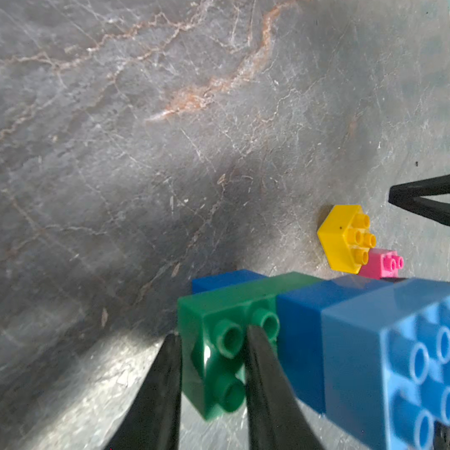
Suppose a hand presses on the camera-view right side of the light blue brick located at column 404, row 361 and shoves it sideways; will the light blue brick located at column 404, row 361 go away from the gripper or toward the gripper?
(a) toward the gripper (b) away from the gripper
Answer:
a
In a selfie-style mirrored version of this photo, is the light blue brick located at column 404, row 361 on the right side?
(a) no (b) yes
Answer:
a
